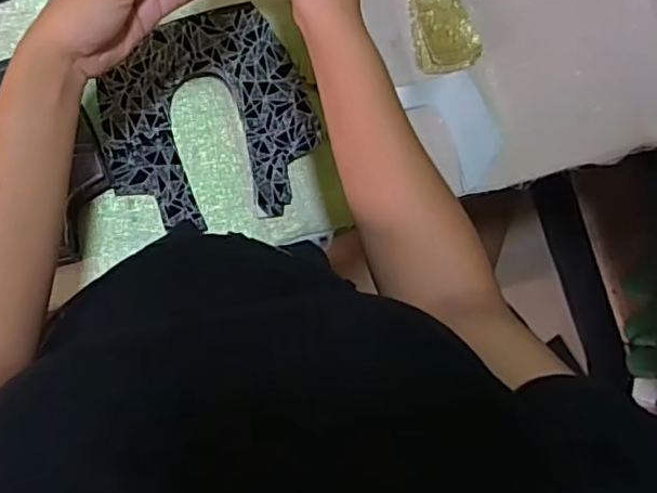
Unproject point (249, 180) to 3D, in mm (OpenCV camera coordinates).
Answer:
(-76, -64, 604)

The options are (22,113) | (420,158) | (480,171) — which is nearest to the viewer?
(22,113)

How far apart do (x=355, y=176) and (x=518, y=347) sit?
0.14 metres

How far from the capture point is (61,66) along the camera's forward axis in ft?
1.19

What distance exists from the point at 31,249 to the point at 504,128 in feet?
1.58

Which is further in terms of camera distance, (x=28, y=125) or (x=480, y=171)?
(x=480, y=171)

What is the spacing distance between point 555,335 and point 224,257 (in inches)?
45.55

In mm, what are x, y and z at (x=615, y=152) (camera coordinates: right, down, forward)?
(289, -100, 706)

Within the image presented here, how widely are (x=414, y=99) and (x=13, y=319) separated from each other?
44.3 centimetres

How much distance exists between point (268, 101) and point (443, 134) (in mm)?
184

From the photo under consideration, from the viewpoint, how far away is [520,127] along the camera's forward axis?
68.1cm

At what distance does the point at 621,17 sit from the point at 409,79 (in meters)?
0.24

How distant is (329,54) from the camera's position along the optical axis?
0.41m

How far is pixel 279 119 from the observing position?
1.945 feet

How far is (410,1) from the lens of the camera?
64.1 centimetres

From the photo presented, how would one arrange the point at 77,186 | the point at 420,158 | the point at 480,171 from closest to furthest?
the point at 420,158 → the point at 77,186 → the point at 480,171

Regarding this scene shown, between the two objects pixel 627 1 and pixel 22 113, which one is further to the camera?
pixel 627 1

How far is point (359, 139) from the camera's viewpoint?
418 millimetres

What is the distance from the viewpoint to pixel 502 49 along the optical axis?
2.194 ft

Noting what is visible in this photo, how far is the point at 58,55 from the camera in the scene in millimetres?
359

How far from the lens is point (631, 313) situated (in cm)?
130.3

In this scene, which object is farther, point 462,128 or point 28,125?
point 462,128

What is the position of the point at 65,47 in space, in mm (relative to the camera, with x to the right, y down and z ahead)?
(-157, -119, 359)
